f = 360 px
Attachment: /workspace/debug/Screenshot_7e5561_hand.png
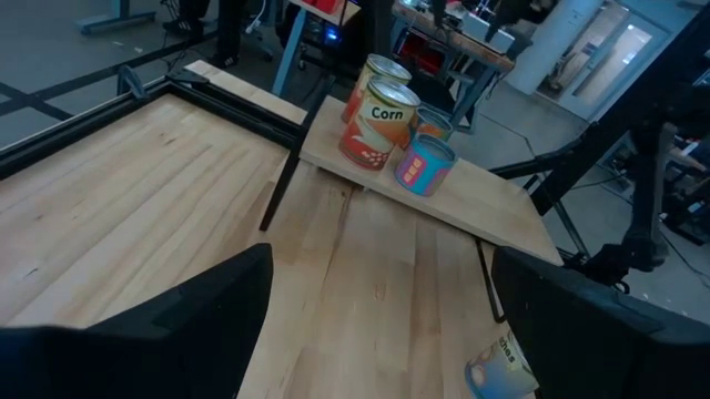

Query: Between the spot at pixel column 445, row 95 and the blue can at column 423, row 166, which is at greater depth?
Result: The spot at pixel column 445, row 95
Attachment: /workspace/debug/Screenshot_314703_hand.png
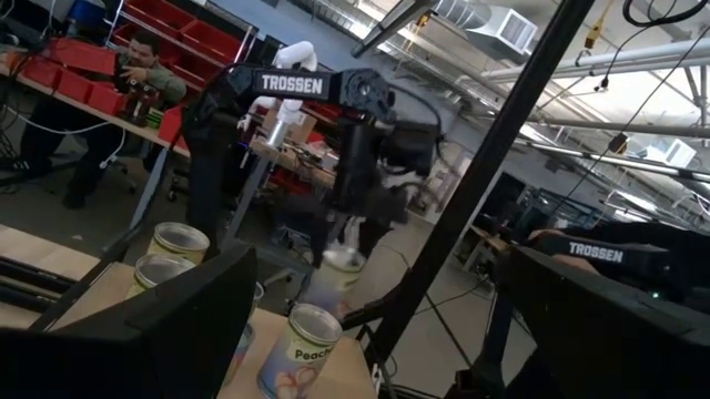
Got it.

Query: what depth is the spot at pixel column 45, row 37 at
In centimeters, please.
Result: 183.2 centimeters
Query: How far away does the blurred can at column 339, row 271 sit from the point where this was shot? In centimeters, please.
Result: 49.7 centimeters
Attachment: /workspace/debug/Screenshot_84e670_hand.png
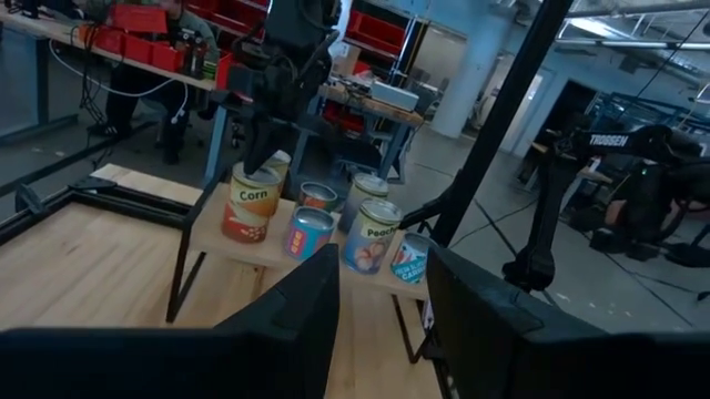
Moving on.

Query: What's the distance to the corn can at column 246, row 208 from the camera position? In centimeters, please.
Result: 49.4 centimeters
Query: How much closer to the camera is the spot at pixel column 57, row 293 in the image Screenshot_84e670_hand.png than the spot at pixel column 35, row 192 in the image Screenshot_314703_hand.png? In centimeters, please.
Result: 184.0 centimeters
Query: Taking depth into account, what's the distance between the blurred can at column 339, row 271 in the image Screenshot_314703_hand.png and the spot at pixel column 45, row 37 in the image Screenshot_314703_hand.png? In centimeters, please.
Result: 227.8 centimeters
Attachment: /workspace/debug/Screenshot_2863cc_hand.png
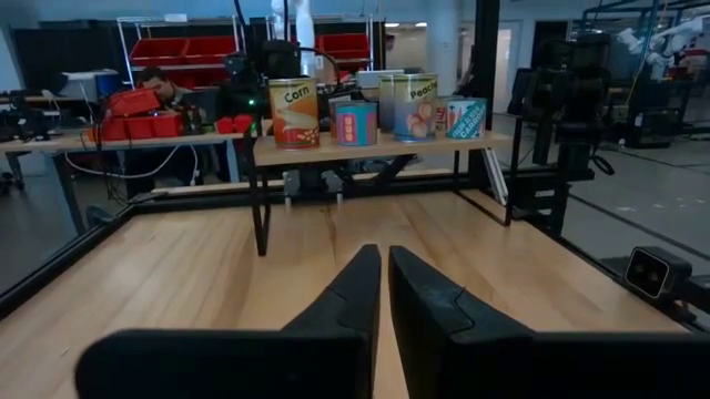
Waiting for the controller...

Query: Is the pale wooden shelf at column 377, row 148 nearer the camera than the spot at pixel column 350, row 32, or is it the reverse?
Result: The pale wooden shelf at column 377, row 148
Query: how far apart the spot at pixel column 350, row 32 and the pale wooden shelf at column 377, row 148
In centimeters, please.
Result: 448.2 centimeters
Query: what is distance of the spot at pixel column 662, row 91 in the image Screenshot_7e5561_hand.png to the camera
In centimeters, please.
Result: 54.1 centimeters
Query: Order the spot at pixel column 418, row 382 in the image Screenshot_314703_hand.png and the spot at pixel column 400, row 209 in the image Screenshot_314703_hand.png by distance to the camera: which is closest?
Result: The spot at pixel column 400, row 209 in the image Screenshot_314703_hand.png
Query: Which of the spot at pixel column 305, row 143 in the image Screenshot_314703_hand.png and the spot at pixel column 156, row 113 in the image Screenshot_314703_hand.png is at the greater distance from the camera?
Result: The spot at pixel column 305, row 143 in the image Screenshot_314703_hand.png
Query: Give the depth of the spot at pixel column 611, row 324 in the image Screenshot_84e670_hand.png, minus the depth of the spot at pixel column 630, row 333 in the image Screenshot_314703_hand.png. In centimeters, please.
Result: 284.1 centimeters
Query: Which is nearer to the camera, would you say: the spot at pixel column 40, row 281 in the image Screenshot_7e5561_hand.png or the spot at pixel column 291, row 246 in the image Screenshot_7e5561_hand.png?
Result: The spot at pixel column 40, row 281 in the image Screenshot_7e5561_hand.png
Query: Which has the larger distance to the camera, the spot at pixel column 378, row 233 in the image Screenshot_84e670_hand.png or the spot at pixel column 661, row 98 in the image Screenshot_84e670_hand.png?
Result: The spot at pixel column 661, row 98 in the image Screenshot_84e670_hand.png
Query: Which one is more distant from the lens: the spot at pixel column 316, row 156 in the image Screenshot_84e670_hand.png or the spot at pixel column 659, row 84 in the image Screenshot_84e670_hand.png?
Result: The spot at pixel column 659, row 84 in the image Screenshot_84e670_hand.png
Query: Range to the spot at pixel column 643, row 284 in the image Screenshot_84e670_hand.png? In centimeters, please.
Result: 399.8 centimeters
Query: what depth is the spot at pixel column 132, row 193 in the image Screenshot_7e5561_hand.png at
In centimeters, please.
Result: 46.8 centimeters
